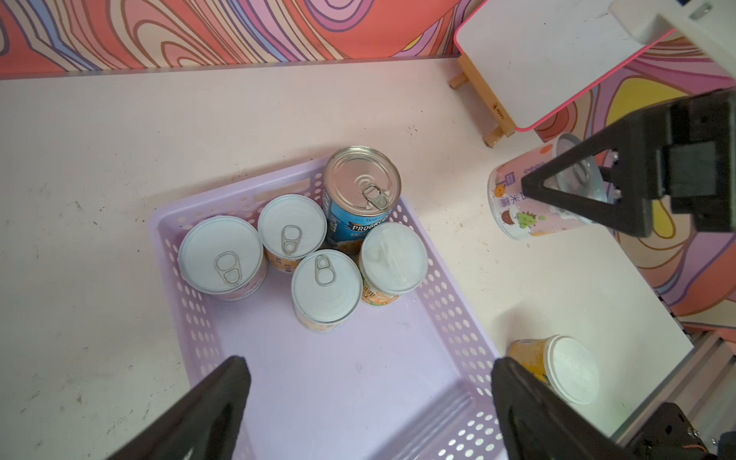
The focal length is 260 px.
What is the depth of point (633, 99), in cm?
48.2
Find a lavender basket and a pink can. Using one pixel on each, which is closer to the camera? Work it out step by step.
Lavender basket: pixel (379, 388), depth ≈ 29.6 cm
Pink can: pixel (527, 217), depth ≈ 23.5 cm
Depths: 23.5 < 29.6
Closer: pink can
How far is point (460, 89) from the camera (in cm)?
57.8
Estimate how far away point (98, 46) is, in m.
0.382
